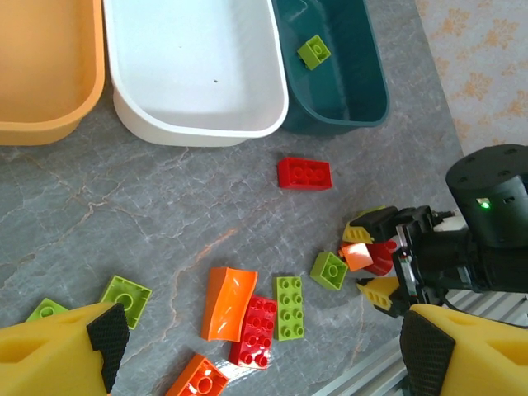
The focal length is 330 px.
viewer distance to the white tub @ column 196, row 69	0.35 m
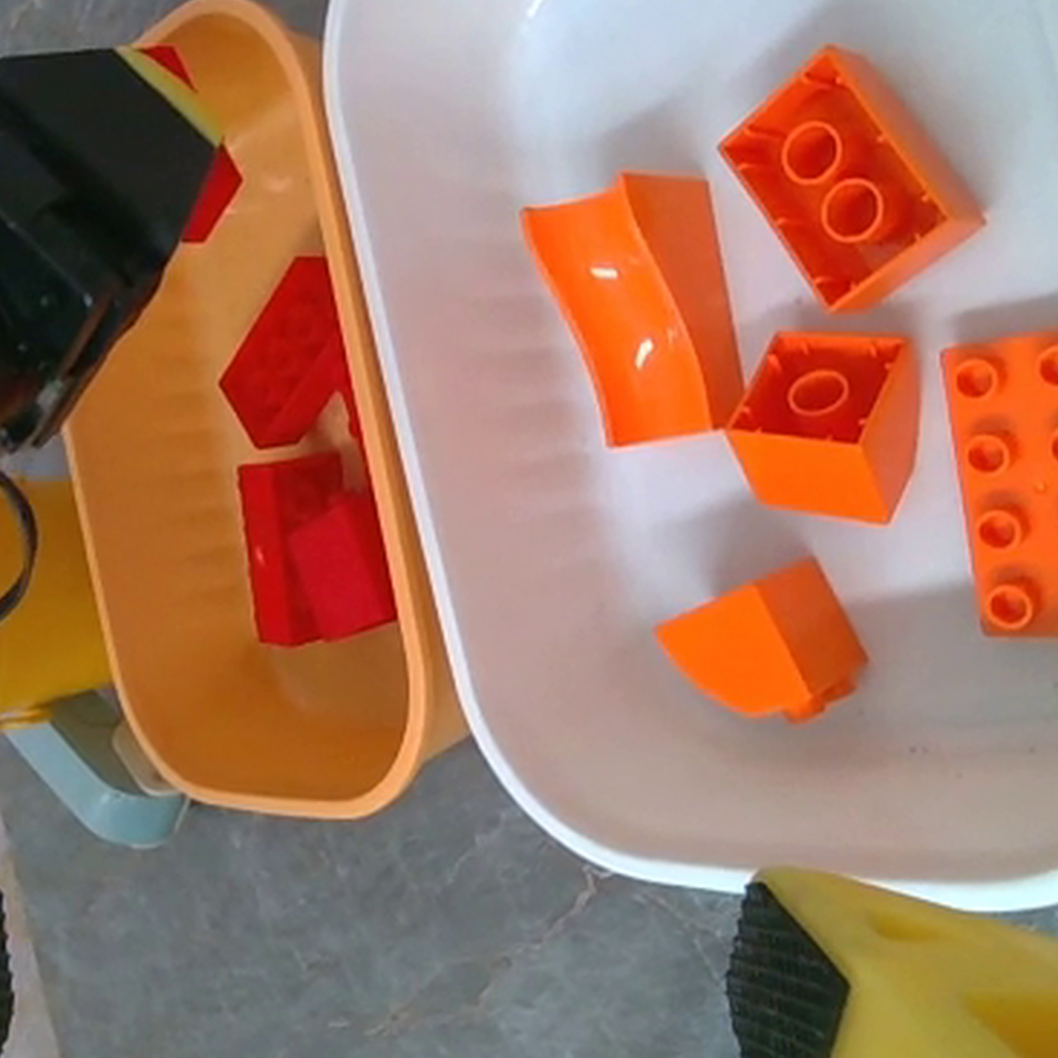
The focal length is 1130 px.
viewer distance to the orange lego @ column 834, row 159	0.25 m
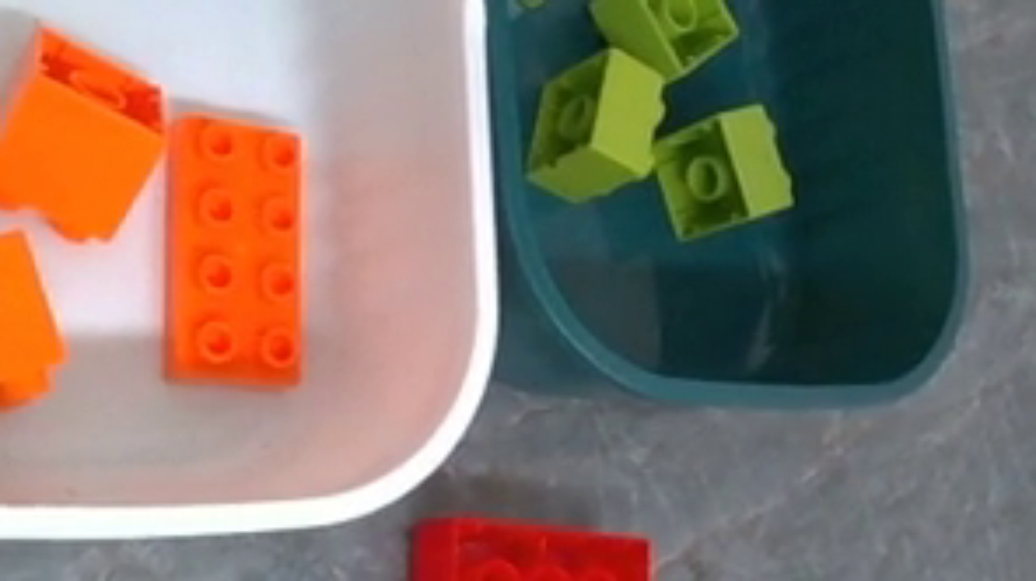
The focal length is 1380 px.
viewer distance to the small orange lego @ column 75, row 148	0.30 m
